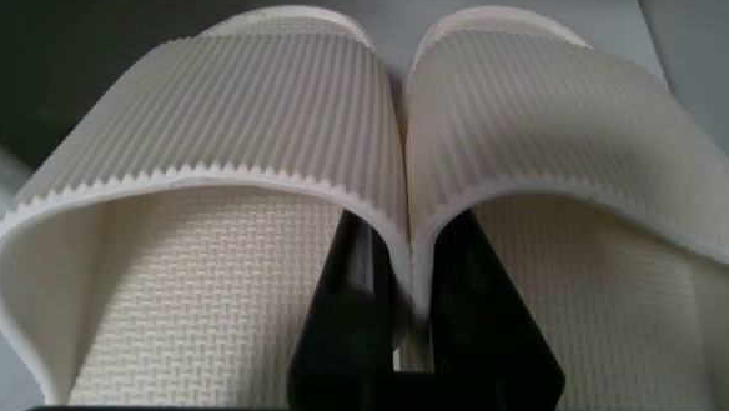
Pixel (121, 31) lies at roughly 22.1 cm from the camera.
Between pixel (164, 24) and pixel (522, 21), the one that comes first in depth is pixel (522, 21).
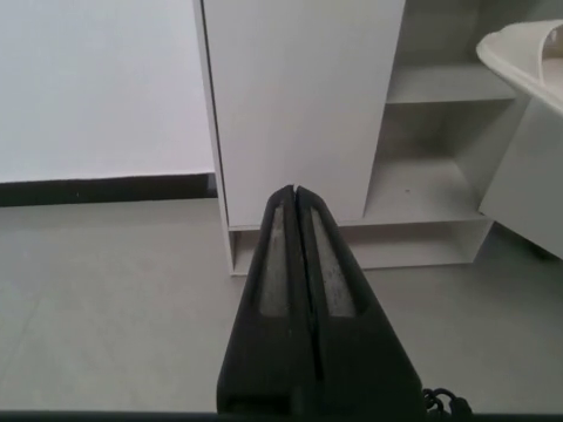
Pixel (209, 120) lies at roughly 55.4 cm from the camera.
Between pixel (350, 218) and pixel (161, 231), the one that comes first in depth is pixel (350, 218).
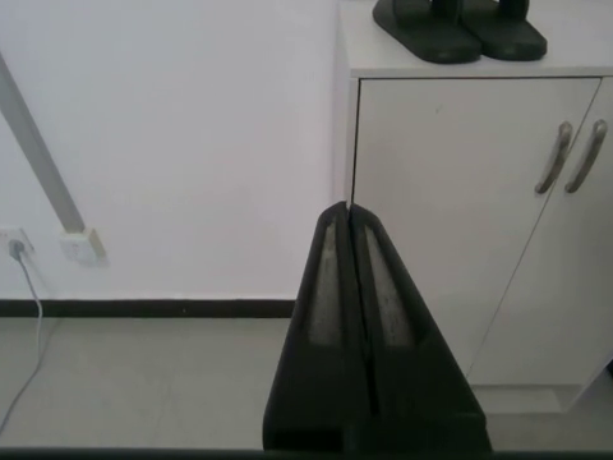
The door handles at pixel (588, 156) lies at roughly 48.1 cm from the camera.
Between pixel (535, 49) and pixel (193, 290), the one that comes first in depth is pixel (535, 49).
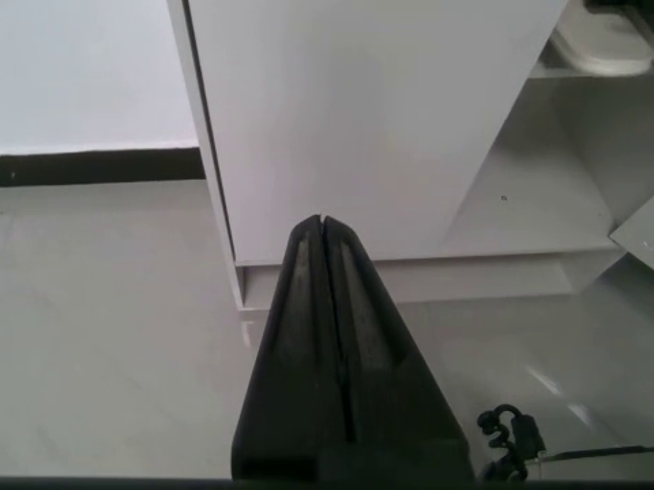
The floor at pixel (56, 313) lies at roughly 62.4 cm from the camera.
Between pixel (245, 185) and pixel (511, 191), the one that comes first in depth is pixel (245, 185).
